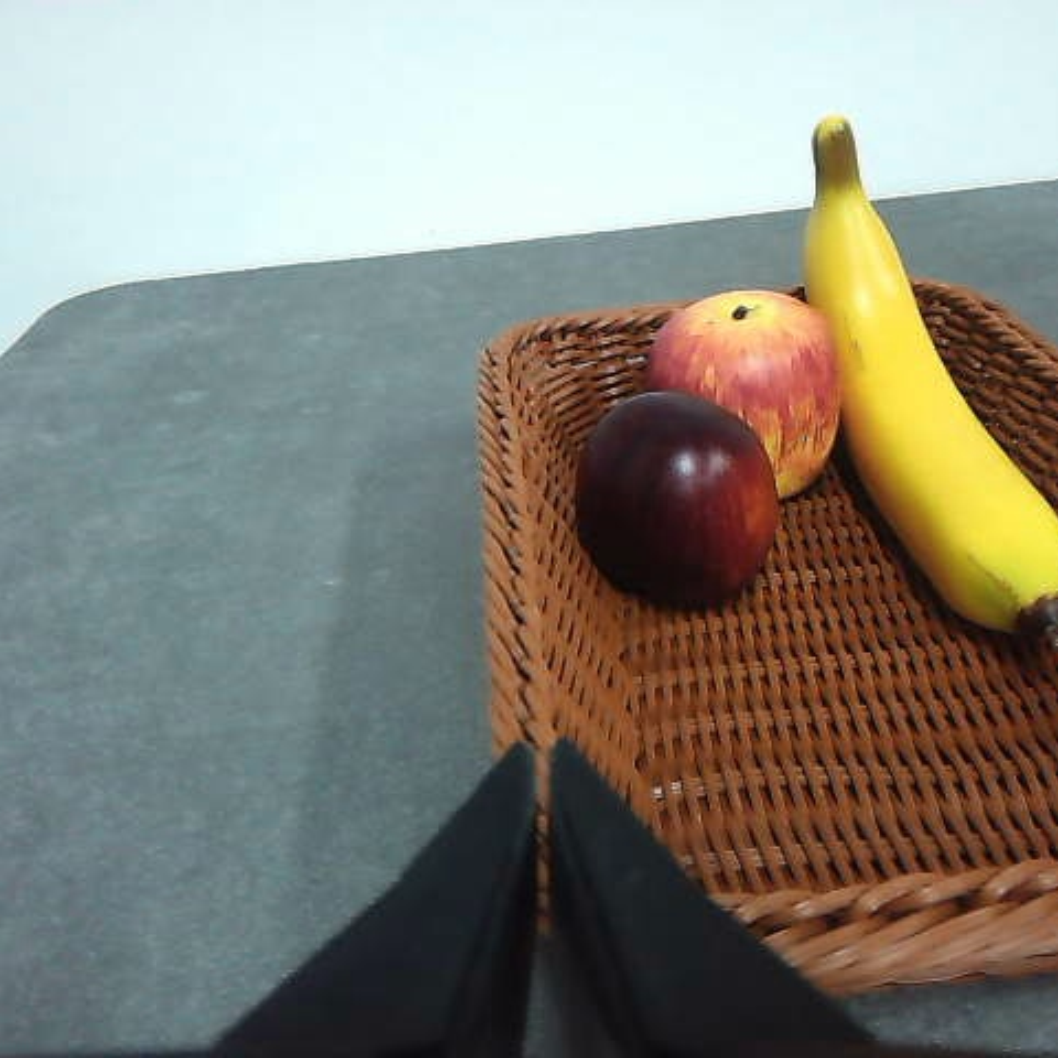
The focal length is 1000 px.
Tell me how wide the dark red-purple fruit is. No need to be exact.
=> 0.06 m
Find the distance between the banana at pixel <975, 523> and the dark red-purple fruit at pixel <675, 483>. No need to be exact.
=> 0.09 m
